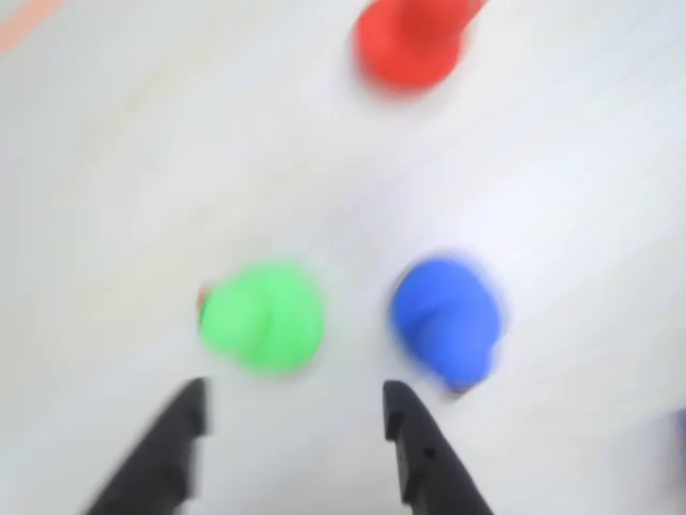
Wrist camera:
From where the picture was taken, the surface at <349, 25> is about 8.6 in away.
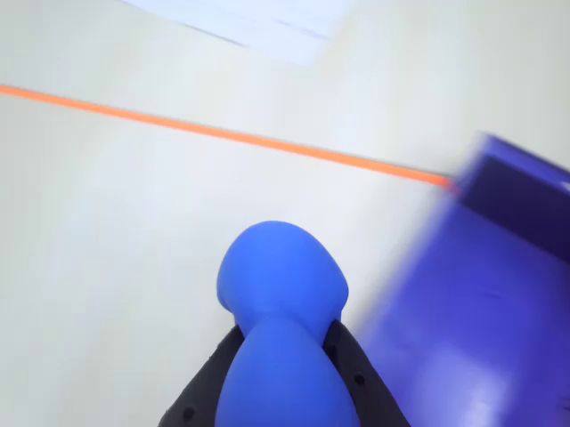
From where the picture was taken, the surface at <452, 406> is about 6.5 in away.
